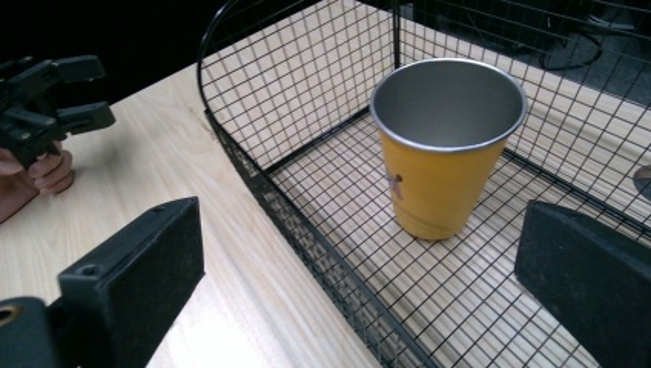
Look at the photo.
**Question:** i need the depth for pixel <395, 172>
(in cm) Tell me briefly.
**Answer:** 21 centimeters from the camera.

**Question:** please estimate depth for pixel <369, 123>
(in cm) Tell me briefly.
**Answer:** 37 centimeters, roughly.

**Question:** Estimate depth: the cup located at <441, 154>. (in cm) Tell me briefly.
**Answer:** The cup located at <441, 154> sits about 17 centimeters away.

**Question:** Looking at this photo, what's the depth of pixel <146, 157>, in cm? Tell me briefly.
**Answer:** Roughly 40 centimeters from the viewpoint.

**Question:** What's the distance from my viewpoint to pixel <315, 301>, in cm? Tell me briefly.
**Answer:** I'd estimate 25 centimeters.

**Question:** What's the length of the vector from pixel <315, 301> to the cup located at <441, 154>, in cm? Tell me briefly.
**Answer:** About 15 centimeters, straight-line.

**Question:** how far is it pixel <246, 276> to pixel <211, 252>
(in cm) Tell me briefly.
**Answer:** That's roughly 5 centimeters.

**Question:** Depth of pixel <211, 252> from the viewer, in cm? Tell me briefly.
**Answer:** Close to 30 centimeters.

